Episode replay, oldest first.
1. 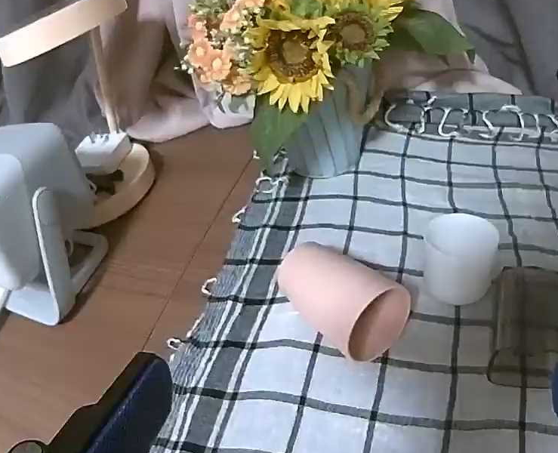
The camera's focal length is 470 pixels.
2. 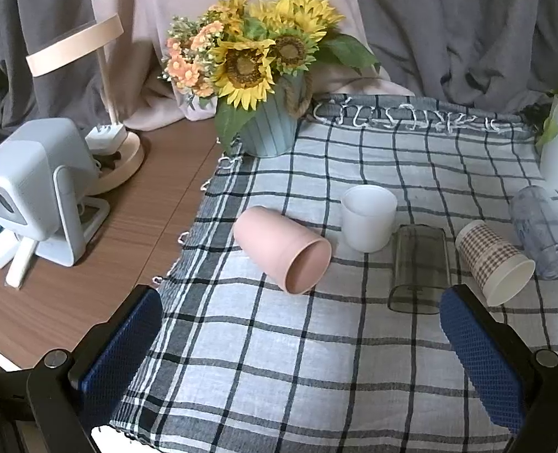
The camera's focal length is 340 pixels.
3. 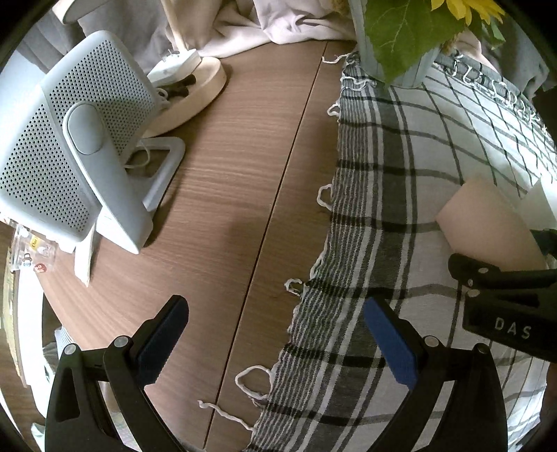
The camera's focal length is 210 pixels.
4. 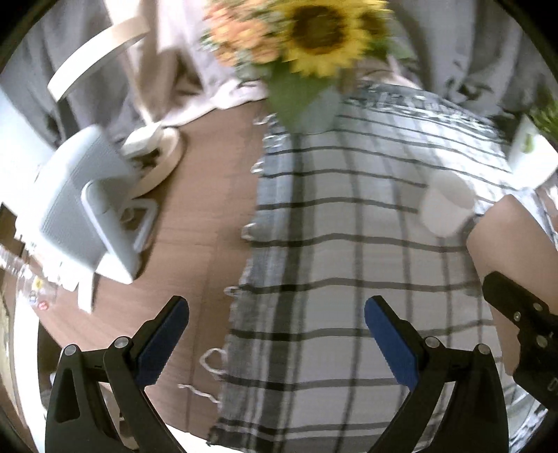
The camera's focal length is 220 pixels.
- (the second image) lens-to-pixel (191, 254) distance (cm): 44.2
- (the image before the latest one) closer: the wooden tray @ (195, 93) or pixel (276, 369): pixel (276, 369)
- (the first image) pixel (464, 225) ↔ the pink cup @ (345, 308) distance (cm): 14.2
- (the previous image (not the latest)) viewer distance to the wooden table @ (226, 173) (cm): 19.8
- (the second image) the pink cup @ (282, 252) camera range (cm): 35.2
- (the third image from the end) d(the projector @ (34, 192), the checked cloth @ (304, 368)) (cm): 38.5
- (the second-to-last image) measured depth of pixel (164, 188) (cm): 20.1
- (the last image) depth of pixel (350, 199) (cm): 26.1
